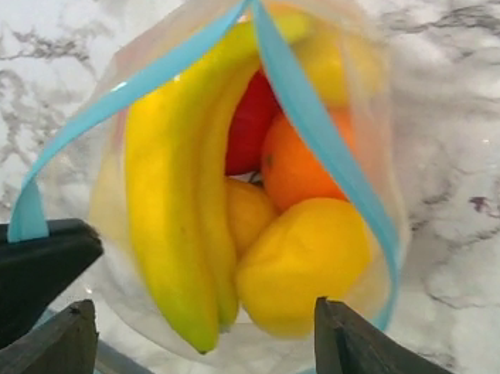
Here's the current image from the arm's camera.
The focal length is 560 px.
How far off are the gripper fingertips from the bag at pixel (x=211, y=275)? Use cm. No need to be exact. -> 14 centimetres
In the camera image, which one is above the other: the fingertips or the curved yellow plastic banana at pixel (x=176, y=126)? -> the curved yellow plastic banana at pixel (x=176, y=126)
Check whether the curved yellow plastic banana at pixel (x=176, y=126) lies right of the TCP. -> no
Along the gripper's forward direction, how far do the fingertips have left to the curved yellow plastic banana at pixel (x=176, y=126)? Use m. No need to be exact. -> 0.12 metres
